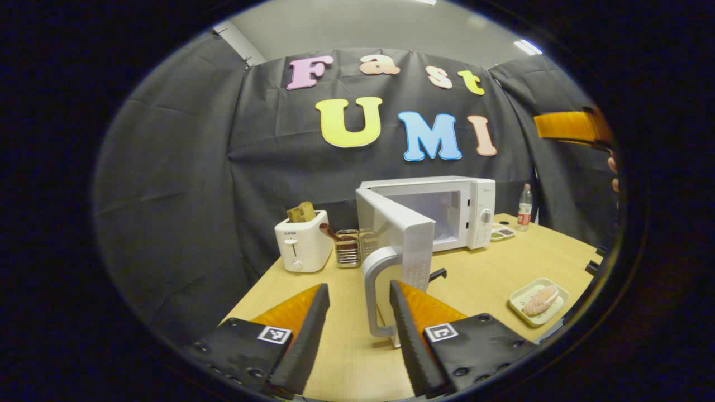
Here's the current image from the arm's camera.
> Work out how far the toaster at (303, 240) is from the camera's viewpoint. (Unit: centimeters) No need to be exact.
50 centimetres
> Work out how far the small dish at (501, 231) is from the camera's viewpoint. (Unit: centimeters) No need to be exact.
60 centimetres
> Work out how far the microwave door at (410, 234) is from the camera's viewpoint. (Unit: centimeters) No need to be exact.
15 centimetres
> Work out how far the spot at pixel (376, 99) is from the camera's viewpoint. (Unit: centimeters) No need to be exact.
85 centimetres
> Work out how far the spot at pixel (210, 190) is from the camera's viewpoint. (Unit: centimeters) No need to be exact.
62 centimetres
